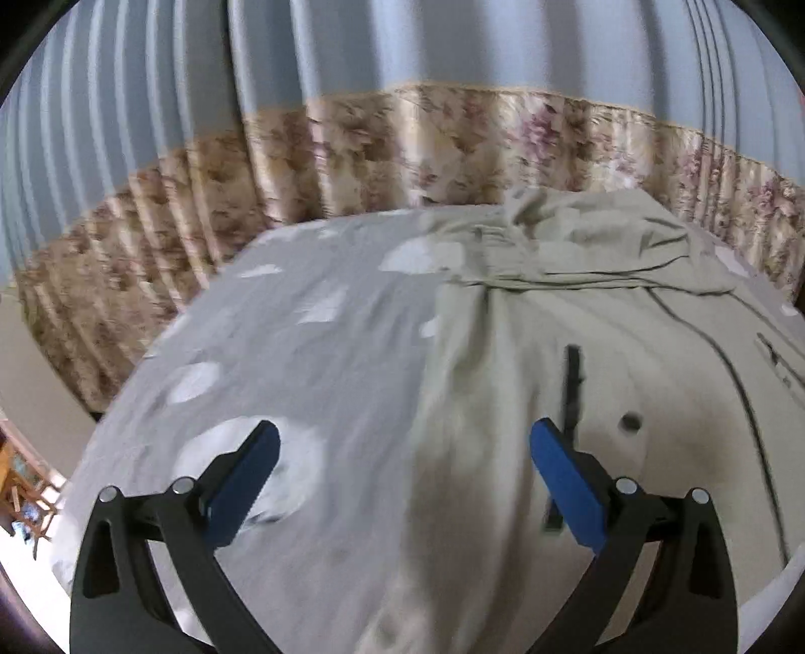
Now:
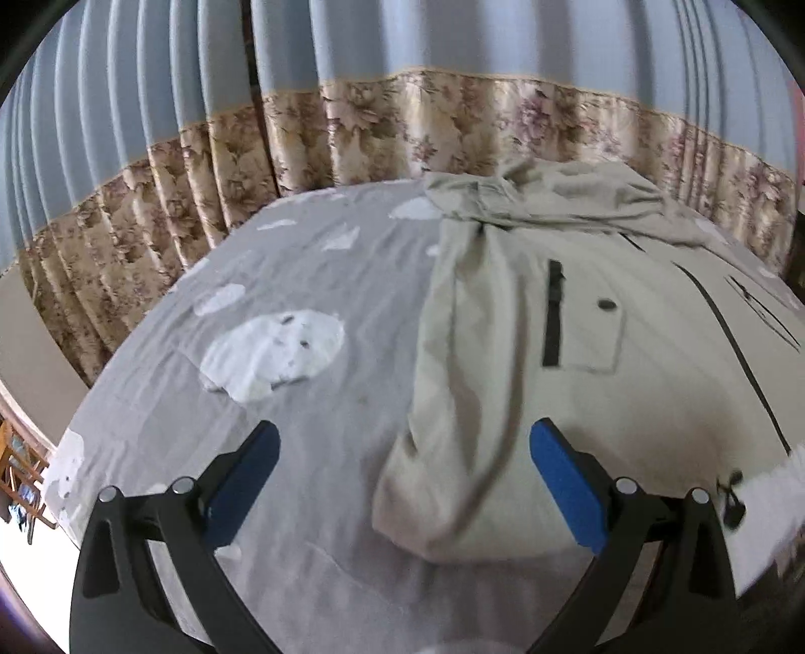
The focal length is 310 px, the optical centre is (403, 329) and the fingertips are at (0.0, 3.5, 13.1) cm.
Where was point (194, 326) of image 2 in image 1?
[167, 417]
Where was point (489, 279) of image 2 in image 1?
[493, 379]
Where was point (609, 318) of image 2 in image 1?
[634, 442]
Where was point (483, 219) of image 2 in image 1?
[489, 282]
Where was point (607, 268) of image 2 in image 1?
[631, 351]
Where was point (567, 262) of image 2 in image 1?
[586, 347]
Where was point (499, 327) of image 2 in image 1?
[502, 467]
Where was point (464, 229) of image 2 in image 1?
[466, 298]
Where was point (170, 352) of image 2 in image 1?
[145, 448]
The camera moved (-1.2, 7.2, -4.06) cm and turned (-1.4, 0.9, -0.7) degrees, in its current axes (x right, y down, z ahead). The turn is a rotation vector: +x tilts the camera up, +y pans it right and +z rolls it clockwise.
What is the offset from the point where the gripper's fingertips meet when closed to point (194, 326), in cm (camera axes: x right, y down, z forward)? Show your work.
Same point in image 1: (167, 417)
Lens distortion: too large to triangulate
Depth by eye ≈ 24.6 cm
Right of the camera ≈ -19.9 cm
Down from the camera ≈ -0.3 cm
From the fingertips = (right, down, depth) − fingertips = (-19.9, -0.3, 24.6) − (0.0, 3.5, 13.1) = (-19.9, -3.8, 11.5) cm
Between the fingers? no
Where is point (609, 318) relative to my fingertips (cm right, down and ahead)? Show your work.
Same point in image 1: (634, 442)
Lens distortion: too large to triangulate
Depth by eye ≈ 18.0 cm
Right of the camera ≈ 14.2 cm
Down from the camera ≈ -0.8 cm
From the fingertips = (right, down, depth) − fingertips = (14.2, -0.8, 18.0) − (0.0, 3.5, 13.1) = (14.2, -4.3, 4.9) cm
Between the fingers? no
